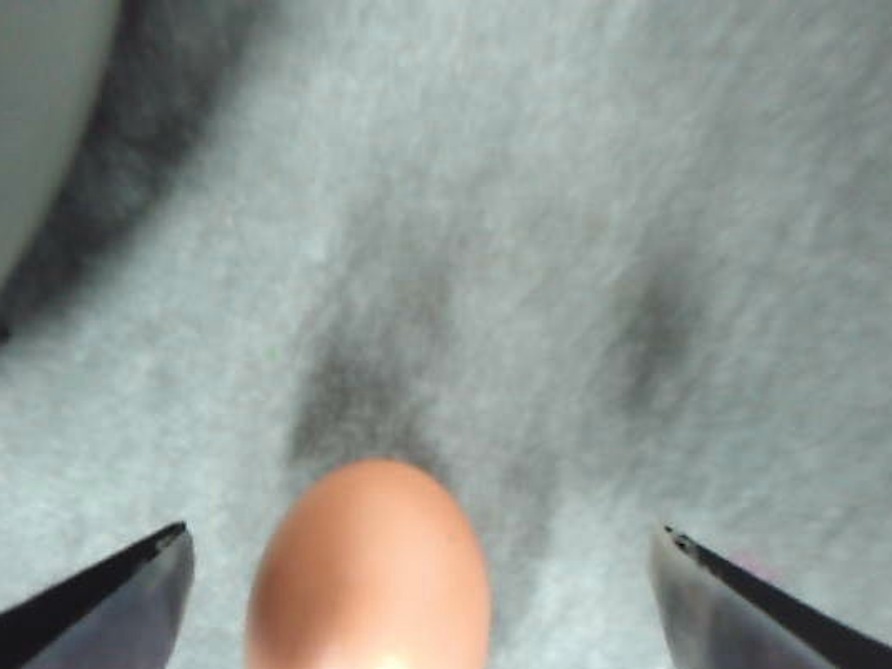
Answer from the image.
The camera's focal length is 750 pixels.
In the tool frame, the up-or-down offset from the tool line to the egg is 4 millimetres down.
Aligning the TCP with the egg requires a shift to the left.
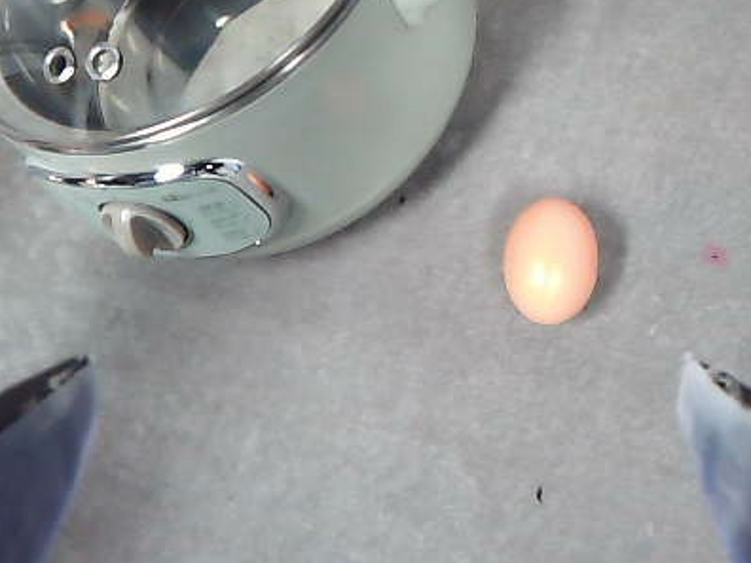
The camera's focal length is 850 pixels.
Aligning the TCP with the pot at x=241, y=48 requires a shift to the left.
